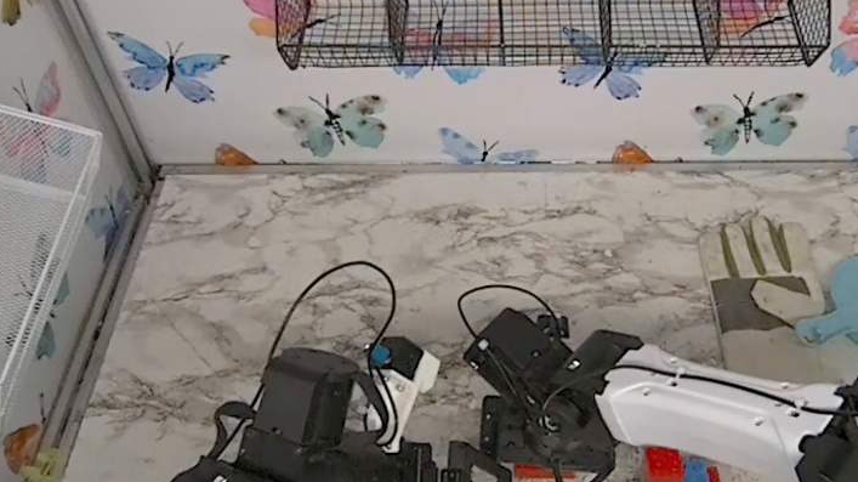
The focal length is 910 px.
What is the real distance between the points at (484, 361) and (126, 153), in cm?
70.2
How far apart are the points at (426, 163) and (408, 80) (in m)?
0.14
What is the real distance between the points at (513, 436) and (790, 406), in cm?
33.8
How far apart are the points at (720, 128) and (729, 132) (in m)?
0.02
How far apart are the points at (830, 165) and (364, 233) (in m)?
0.64
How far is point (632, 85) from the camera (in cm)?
117.8
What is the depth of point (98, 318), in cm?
114.1
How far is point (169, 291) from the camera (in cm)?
110.6
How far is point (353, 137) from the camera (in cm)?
124.0
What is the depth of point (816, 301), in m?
1.09
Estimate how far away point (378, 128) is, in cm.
122.5
